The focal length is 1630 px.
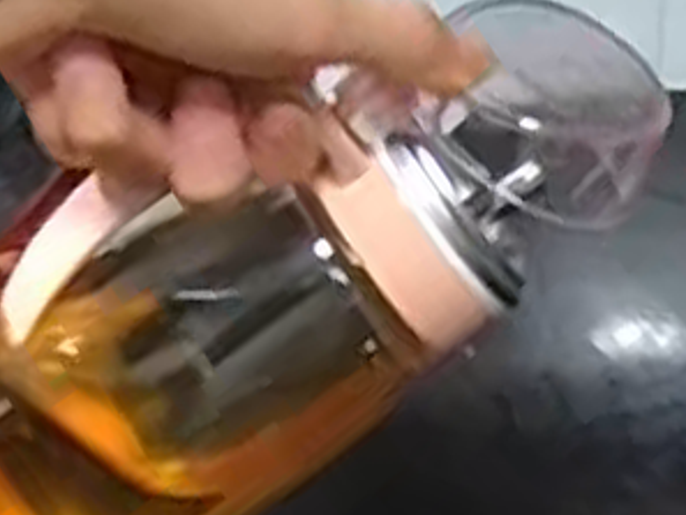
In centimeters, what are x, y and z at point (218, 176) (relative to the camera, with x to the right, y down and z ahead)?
(-2.7, -1.8, 36.0)

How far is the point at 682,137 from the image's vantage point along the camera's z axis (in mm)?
615

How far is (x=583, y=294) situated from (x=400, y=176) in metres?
0.250

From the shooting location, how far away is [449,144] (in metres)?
0.393

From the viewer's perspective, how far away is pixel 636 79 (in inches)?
16.10

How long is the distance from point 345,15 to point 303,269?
0.278 ft

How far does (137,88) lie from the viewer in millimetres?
347

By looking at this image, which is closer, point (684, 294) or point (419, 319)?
point (419, 319)

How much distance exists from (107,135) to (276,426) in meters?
0.104

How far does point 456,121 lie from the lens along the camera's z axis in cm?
38.8

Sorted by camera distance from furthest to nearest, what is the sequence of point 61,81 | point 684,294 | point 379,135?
point 684,294, point 379,135, point 61,81

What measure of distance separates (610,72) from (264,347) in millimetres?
110

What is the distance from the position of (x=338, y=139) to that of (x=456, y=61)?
3.4cm

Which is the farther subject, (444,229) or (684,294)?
(684,294)

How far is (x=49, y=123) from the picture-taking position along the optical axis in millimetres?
342

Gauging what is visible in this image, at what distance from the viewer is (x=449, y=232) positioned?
40.1 centimetres

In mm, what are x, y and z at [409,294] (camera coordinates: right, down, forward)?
(16, 9, 399)

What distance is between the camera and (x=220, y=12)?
0.319 m

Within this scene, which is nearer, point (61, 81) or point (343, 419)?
point (61, 81)

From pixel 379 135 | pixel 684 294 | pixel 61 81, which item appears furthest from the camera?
pixel 684 294

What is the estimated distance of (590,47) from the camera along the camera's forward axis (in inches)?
15.93

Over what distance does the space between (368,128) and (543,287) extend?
261 mm

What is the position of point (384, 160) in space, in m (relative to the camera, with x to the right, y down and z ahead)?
(0.010, -0.023, 0.388)
